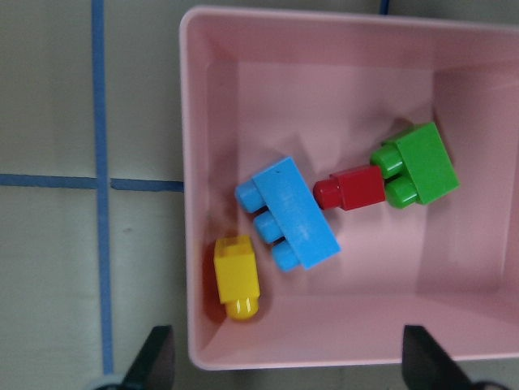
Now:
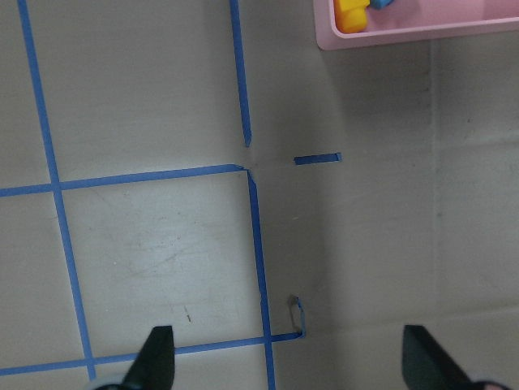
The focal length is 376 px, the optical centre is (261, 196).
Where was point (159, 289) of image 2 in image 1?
out of view
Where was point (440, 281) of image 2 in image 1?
out of view
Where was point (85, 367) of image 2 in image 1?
out of view
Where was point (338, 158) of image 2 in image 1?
out of view
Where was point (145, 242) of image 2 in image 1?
out of view
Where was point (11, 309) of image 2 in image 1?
out of view
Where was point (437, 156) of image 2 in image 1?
out of view
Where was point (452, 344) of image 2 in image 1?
out of view
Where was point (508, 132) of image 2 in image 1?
out of view
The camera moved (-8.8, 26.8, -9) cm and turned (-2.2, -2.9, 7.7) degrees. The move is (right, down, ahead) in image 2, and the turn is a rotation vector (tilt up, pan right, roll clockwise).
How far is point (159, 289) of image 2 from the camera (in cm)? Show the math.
Match in image 1: out of view, so can't triangulate
Depth ≈ 49.4 cm
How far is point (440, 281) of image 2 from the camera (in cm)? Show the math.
Match in image 1: out of view, so can't triangulate
Depth ≈ 52.0 cm
